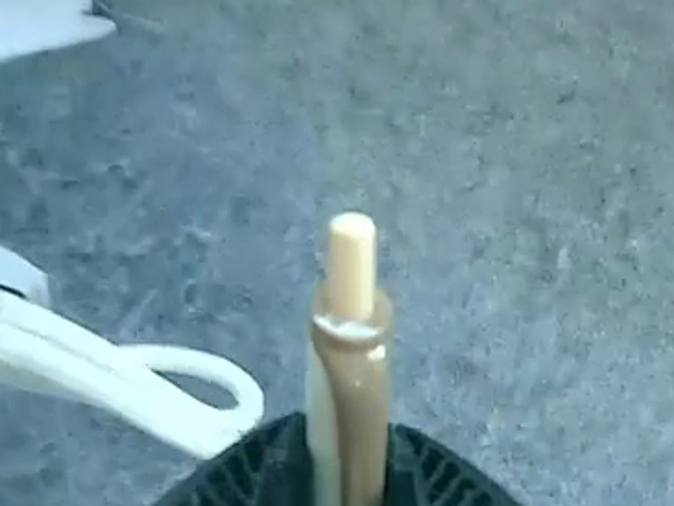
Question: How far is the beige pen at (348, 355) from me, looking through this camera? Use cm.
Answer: 11.4cm

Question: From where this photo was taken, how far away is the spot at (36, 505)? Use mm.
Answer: 233mm

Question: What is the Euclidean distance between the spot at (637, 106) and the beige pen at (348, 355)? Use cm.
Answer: 18.5cm

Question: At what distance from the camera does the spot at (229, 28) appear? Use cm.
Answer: 27.2cm

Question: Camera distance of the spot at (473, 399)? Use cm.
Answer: 23.8cm

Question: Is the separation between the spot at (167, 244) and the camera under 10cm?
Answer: no

